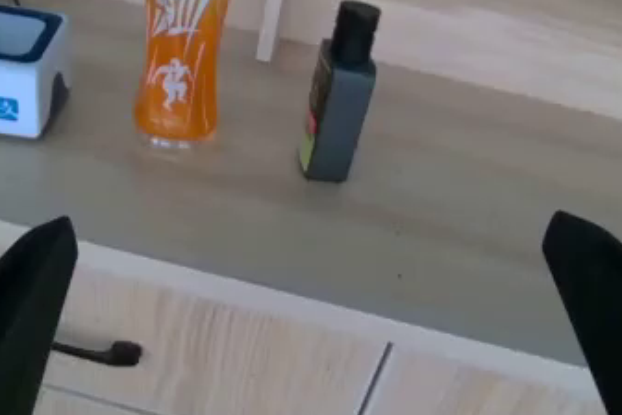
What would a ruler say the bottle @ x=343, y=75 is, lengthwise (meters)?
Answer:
~0.136m.
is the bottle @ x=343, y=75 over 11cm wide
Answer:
Nope.
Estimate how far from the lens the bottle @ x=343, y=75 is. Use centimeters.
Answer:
~44.6cm.
